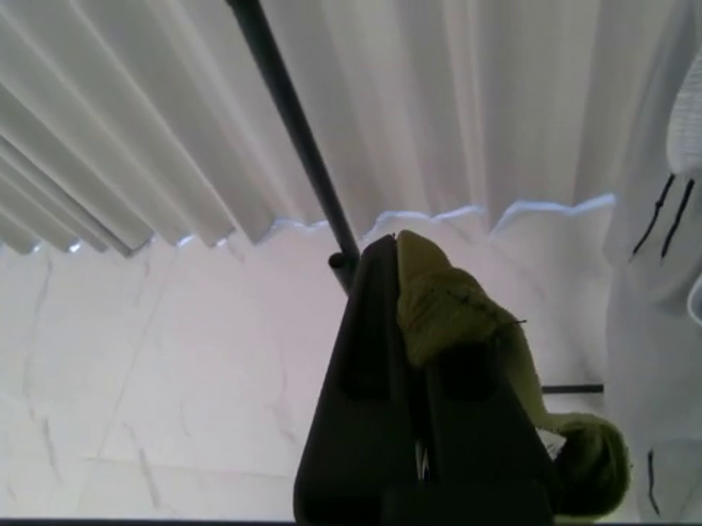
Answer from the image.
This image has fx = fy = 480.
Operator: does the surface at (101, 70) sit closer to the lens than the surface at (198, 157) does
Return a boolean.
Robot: true
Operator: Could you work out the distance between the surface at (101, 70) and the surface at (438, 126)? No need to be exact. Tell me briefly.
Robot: About 84 centimetres apart.
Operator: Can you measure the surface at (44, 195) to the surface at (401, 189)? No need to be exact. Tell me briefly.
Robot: Just about 115 centimetres.
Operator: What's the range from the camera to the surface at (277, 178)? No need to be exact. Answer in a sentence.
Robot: Its depth is about 146 centimetres.
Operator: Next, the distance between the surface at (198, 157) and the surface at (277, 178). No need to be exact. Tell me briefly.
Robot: Looks like 24 centimetres.
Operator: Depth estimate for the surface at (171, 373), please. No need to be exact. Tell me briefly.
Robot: Depth: 146 centimetres.
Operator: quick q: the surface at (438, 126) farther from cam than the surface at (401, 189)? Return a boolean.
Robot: false
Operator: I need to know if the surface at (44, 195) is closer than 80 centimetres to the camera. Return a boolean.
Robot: false
